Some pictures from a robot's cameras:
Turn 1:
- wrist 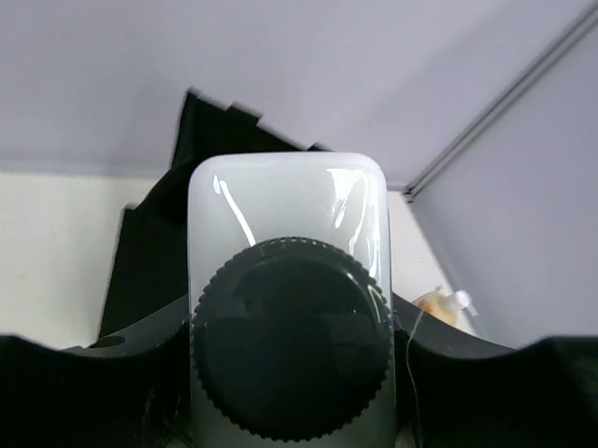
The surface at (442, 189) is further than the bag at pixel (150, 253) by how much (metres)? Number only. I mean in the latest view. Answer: 0.679
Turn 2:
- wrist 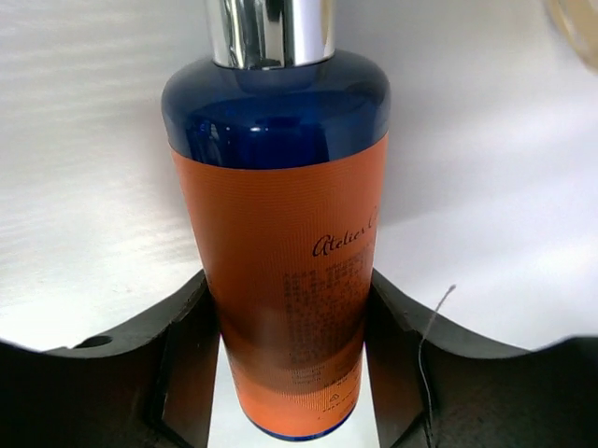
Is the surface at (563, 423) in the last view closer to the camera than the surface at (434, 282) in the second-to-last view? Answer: yes
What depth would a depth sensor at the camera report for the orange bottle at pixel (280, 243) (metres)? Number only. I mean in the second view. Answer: 0.087
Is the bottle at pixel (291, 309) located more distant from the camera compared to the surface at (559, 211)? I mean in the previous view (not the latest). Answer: no
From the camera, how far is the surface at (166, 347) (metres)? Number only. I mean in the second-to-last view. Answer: 0.071
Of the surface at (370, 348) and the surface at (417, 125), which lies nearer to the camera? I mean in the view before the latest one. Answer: surface at (370, 348)
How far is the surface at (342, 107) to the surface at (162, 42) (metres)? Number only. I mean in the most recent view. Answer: 0.063
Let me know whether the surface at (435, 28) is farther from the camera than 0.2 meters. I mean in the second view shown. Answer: no
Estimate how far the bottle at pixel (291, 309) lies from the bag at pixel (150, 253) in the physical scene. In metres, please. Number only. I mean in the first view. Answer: 0.281
